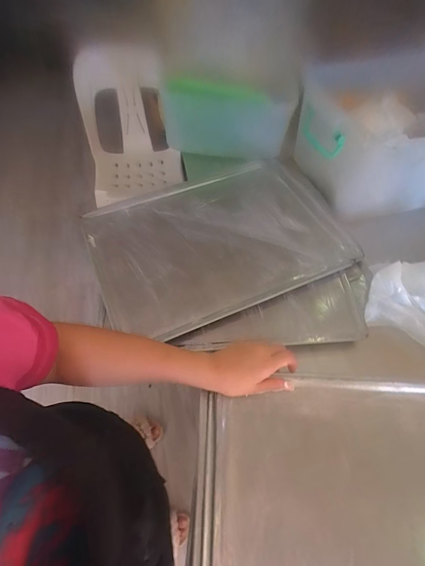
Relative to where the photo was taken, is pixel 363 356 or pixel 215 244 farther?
pixel 215 244

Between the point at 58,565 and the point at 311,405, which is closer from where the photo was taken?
the point at 58,565

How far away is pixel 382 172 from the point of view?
618mm

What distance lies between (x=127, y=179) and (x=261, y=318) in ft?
3.638

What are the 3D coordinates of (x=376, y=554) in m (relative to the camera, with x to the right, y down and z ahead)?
(0.186, 0.309, 0.338)

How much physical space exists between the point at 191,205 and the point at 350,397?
1.523 feet

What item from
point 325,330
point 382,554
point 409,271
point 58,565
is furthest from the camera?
point 409,271

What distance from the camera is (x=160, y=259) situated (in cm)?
56.9

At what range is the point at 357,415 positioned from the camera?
40.9 cm

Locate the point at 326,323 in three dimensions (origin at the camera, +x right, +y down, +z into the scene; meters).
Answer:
(0.194, 0.069, 0.508)

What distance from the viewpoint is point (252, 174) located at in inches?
27.77

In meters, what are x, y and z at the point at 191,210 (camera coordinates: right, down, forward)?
(-0.045, -0.154, 0.635)

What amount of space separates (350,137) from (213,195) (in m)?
0.325

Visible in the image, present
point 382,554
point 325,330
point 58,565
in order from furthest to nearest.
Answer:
1. point 325,330
2. point 382,554
3. point 58,565

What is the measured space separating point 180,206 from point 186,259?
0.135 metres

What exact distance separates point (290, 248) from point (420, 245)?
0.350 m

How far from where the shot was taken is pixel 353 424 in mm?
403

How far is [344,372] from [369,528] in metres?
0.207

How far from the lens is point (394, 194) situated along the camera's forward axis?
0.632 metres

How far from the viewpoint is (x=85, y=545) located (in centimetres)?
19.7

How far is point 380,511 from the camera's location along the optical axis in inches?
14.03

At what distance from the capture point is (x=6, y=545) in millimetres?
154

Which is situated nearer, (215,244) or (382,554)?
(382,554)
